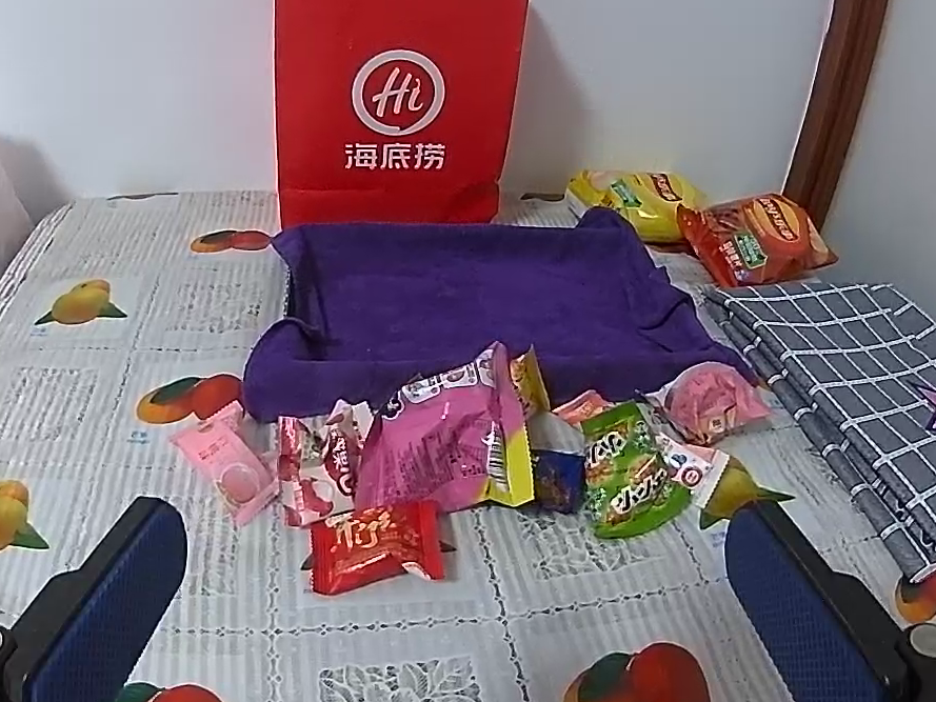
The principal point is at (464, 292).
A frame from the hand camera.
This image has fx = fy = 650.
[request] how far is the flat red wrapper from the camera along each axis (x right, y up, z backward)? give three numbers in mm.
[reply] [-42, -120, -326]
[request] Can you work out the 3D position of the big pink pouch relative to the camera? Please use x right, y up, z backward and give the numbers in mm.
[reply] [-7, -74, -362]
